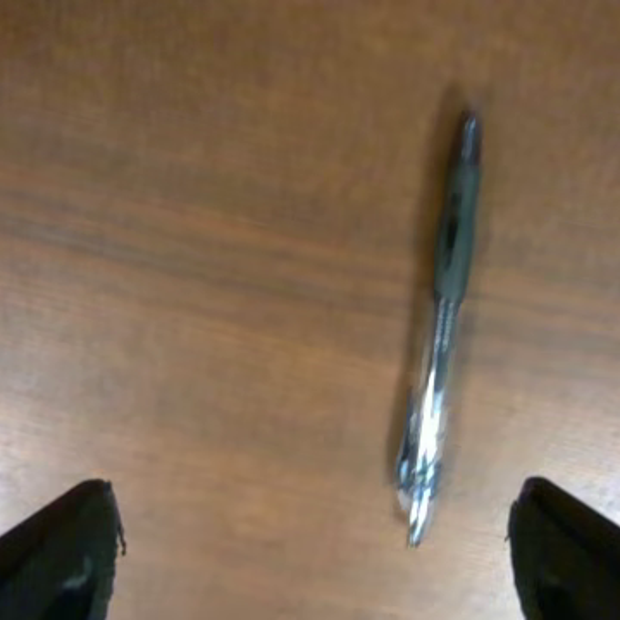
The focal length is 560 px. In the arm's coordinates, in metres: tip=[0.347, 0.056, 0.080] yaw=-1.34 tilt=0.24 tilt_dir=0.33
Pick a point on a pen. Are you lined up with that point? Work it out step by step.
Pen: pixel (436, 328)
Spot straight below the gripper: (329, 355)
Error right in the picture: about 0.033 m
Error up in the picture: about 0.011 m
Picture right, in the arm's axes = (cos(yaw), sin(yaw)) = (cos(-1.34), sin(-1.34)) = (0.229, -0.973)
Picture up, in the arm's axes = (-sin(yaw), cos(yaw)) = (0.973, 0.229)
Move = error right * picture right + error up * picture up = 0.033 * (0.229, -0.973) + 0.011 * (0.973, 0.229) = (0.018, -0.030) m
Target = tip + move = (0.347, 0.056) + (0.018, -0.030) = (0.365, 0.026) m
Length of the move = sqrt(0.018^2 + (-0.030)^2) = 0.035 m
Lined up (within 0.02 m)? 0.035 >= 0.02, so no
